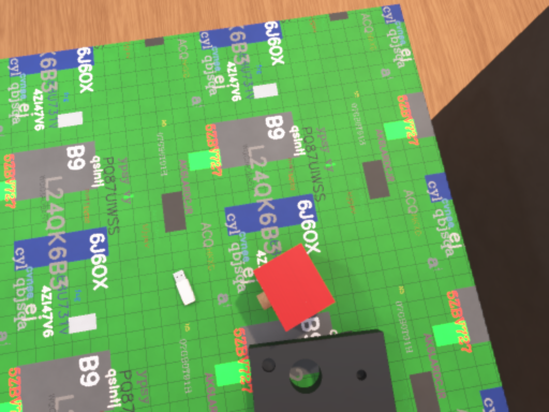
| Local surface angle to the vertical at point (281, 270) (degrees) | 90 |
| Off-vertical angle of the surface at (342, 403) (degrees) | 90 |
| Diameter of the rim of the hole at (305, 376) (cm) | 3.6 |
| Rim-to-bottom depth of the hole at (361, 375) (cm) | 1.1 |
